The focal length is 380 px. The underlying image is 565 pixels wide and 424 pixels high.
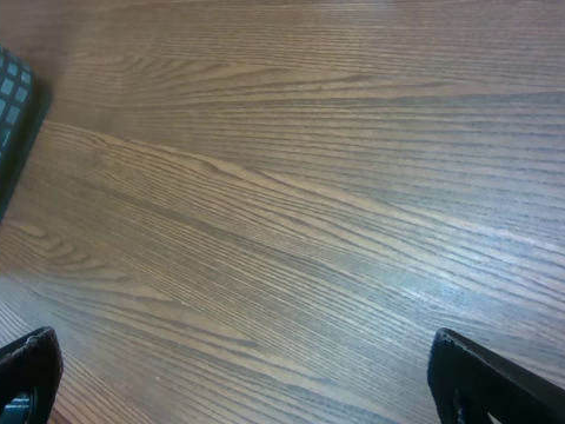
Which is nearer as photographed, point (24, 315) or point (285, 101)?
point (285, 101)

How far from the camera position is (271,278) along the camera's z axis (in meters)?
0.375

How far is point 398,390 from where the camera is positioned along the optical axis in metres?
0.312

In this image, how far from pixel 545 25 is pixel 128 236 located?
1.528 feet

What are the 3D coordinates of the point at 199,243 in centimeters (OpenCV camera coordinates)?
(-9.2, 3.4, 41.6)

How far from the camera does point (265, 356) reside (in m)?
0.359

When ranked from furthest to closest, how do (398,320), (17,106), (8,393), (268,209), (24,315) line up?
(17,106) → (24,315) → (268,209) → (398,320) → (8,393)

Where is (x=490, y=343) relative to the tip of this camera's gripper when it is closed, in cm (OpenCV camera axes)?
(16.3, 6.3, 20.5)

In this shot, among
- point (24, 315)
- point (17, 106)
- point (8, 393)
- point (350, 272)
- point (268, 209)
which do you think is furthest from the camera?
point (17, 106)

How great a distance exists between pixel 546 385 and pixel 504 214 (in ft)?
0.915

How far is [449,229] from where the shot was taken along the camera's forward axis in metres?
0.329

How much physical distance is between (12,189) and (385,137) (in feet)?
1.874

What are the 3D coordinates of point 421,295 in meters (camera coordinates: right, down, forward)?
(0.112, 0.068, 0.324)

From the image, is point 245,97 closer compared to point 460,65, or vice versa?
point 460,65

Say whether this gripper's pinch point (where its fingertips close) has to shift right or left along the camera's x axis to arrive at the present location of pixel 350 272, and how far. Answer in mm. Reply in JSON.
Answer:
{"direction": "right", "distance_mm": 70}

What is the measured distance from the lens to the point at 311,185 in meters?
0.383

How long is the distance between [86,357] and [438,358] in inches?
18.12

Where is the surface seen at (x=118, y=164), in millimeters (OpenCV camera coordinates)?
(-223, -65, 496)

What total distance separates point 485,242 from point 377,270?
0.086 metres

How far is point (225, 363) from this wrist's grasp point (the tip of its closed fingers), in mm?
303

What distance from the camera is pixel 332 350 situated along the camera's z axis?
1.108 ft

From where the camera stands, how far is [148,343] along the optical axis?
1.343ft

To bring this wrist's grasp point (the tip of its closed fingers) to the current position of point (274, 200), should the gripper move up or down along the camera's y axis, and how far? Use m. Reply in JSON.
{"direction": "up", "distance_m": 0.046}

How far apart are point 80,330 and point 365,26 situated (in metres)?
0.482

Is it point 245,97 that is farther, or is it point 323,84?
point 245,97

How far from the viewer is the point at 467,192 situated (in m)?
0.330

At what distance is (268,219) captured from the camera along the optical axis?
0.391m
